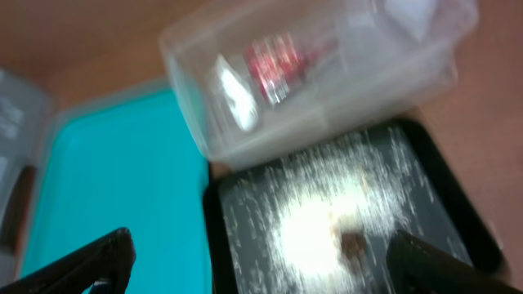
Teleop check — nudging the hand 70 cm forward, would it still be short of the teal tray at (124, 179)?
Nope

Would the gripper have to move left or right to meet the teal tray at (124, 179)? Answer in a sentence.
The side of the gripper that the teal tray at (124, 179) is on is the left.

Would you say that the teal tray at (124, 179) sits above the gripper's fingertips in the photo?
Yep.

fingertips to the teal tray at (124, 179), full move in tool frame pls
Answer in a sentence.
The TCP reaches the teal tray at (124, 179) after a tool-frame translation of 21.8 cm left, 15.3 cm down and 28.9 cm forward.

